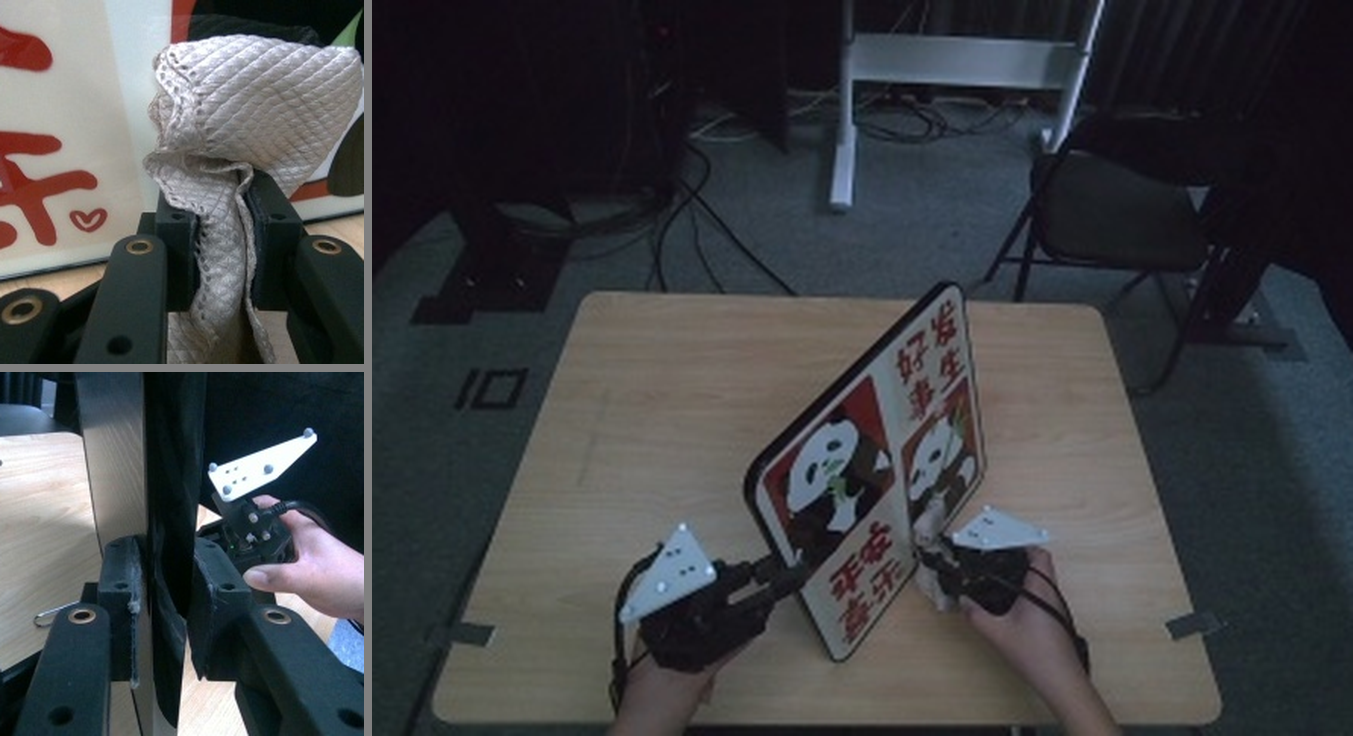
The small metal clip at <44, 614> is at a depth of 0.279 m.
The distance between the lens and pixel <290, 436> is 1.200 m.
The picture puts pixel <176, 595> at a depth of 0.089 m.
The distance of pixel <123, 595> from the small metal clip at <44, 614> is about 0.235 m.
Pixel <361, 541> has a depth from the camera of 1.179 m.
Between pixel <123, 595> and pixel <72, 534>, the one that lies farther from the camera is pixel <72, 534>.
